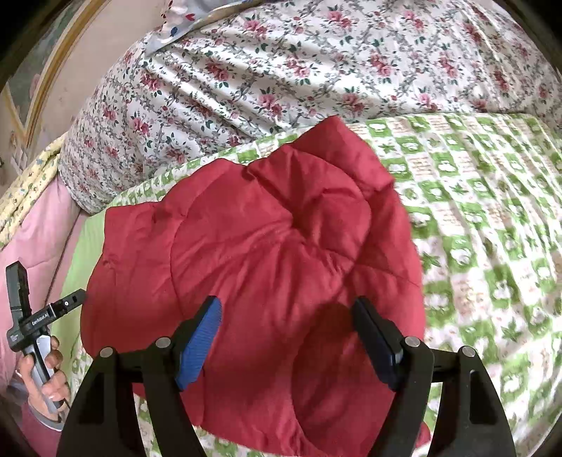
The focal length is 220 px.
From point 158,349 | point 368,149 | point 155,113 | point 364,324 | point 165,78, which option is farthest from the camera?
point 155,113

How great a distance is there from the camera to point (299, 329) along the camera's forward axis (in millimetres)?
121

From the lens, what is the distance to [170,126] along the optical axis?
0.353 m

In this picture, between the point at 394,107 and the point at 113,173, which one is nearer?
the point at 394,107

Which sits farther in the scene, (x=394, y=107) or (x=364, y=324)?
(x=394, y=107)

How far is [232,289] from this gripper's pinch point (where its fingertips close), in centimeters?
4.2

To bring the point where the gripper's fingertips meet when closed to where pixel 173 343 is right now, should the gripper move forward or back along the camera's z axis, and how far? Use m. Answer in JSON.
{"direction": "back", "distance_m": 0.057}

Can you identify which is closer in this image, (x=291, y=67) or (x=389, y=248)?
(x=389, y=248)

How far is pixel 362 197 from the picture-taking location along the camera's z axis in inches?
6.85

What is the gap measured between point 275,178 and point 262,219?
49 mm

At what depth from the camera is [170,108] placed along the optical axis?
1.053 ft

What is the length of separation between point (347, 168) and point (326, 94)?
0.709ft

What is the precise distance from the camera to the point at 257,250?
0.163m

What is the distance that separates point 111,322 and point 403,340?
268mm

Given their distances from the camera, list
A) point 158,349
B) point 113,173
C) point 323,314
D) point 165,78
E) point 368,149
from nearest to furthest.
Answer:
point 158,349 → point 323,314 → point 368,149 → point 165,78 → point 113,173

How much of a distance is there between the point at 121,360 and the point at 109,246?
29.6 centimetres

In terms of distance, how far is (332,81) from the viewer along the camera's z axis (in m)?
0.282

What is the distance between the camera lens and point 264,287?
14.0 cm

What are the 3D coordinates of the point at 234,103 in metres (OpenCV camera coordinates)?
(-0.092, -0.252, 0.333)

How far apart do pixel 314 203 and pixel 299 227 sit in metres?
0.024

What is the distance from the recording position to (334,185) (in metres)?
0.176

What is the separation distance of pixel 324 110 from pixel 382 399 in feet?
1.340

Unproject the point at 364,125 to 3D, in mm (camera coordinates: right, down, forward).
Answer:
(136, -196, 312)

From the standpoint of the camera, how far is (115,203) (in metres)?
0.505

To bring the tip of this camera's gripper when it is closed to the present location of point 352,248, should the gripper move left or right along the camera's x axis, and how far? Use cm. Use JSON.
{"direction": "right", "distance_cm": 4.5}

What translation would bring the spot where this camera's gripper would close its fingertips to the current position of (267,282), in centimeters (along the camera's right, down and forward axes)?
(-1.3, -0.9, 1.4)

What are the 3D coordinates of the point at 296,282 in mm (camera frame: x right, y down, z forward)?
(7, 27, 138)
